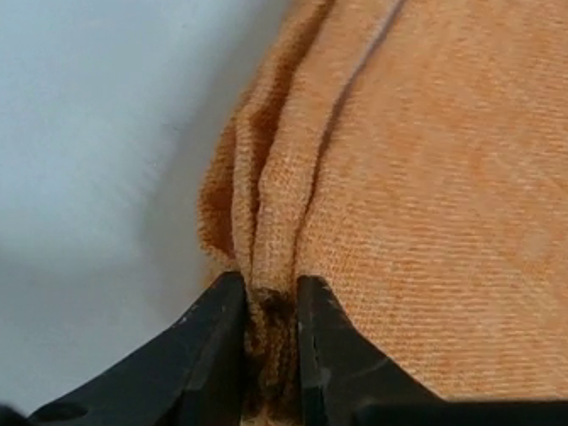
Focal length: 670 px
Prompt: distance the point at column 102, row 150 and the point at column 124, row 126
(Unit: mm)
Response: Approximately 9 mm.

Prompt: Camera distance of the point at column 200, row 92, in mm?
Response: Somewhere near 191 mm.

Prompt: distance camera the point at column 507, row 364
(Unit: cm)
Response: 20.0 cm or so.

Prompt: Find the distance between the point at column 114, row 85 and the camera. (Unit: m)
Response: Roughly 0.183 m.

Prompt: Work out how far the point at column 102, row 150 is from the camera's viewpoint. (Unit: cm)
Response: 18.2 cm or so.

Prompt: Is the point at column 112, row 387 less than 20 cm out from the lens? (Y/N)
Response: Y

